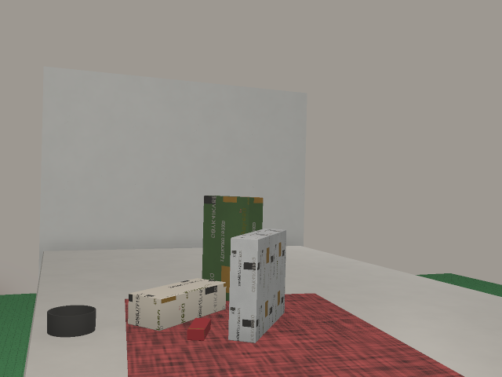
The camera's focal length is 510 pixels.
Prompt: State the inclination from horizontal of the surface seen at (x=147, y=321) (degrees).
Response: 90

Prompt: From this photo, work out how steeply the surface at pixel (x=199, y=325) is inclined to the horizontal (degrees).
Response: 1

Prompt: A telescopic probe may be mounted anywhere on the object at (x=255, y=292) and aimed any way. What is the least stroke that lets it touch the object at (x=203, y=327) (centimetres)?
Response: 3

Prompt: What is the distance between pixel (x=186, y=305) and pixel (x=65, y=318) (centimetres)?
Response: 15

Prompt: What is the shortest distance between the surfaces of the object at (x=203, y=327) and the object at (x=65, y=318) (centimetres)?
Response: 12

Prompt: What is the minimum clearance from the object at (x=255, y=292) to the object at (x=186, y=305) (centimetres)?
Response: 5

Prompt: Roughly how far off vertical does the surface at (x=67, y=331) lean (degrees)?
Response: 2

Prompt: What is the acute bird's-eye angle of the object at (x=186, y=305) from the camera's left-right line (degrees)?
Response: 58

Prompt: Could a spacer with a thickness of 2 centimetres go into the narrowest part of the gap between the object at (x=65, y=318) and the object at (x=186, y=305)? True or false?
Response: True

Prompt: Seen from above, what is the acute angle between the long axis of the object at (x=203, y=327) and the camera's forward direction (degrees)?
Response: 4

